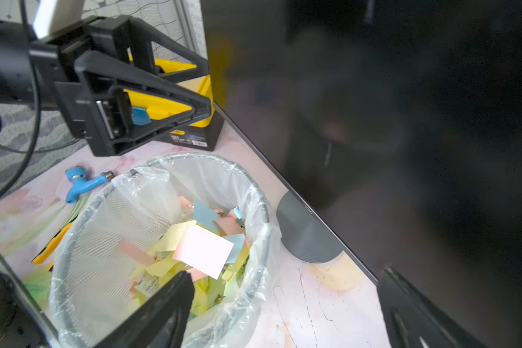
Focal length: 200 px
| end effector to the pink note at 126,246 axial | 15.2 cm. |
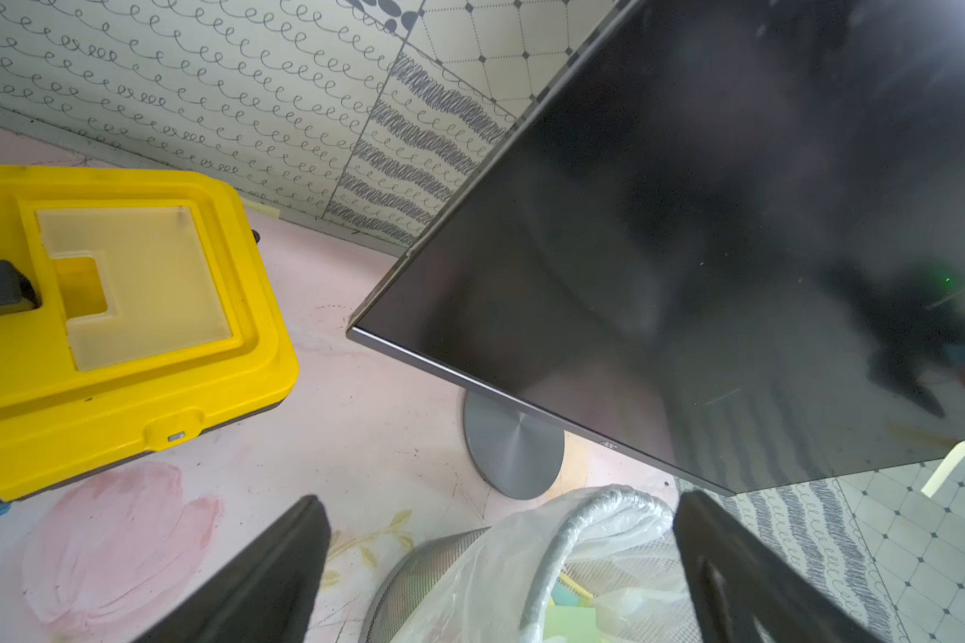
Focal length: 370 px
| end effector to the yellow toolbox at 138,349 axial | 11.4 cm. |
